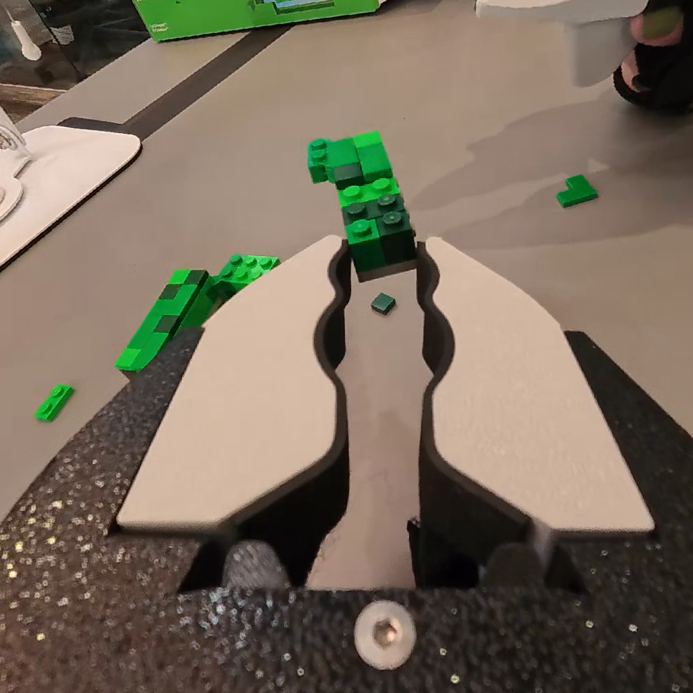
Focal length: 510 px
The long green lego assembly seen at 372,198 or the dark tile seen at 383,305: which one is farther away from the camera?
the dark tile

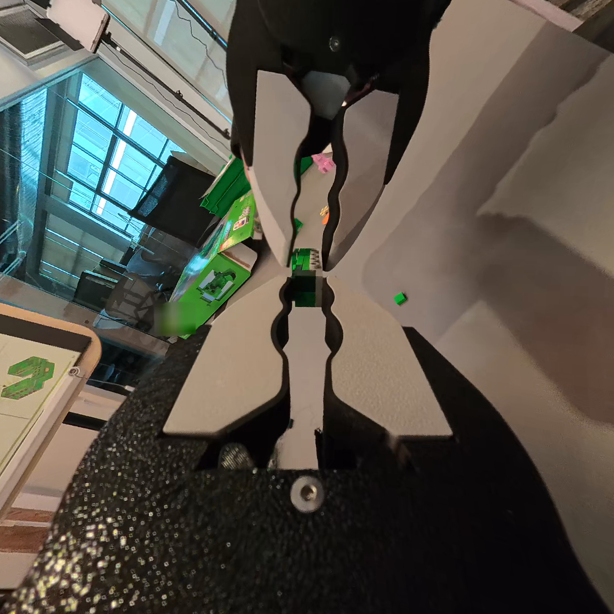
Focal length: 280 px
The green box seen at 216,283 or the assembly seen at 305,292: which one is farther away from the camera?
the green box

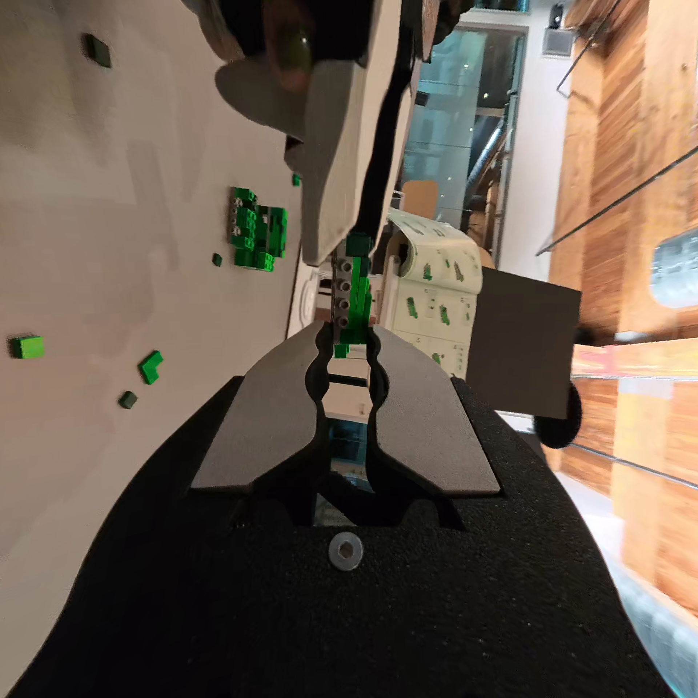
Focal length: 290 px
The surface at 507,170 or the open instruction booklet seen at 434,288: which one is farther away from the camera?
the surface at 507,170

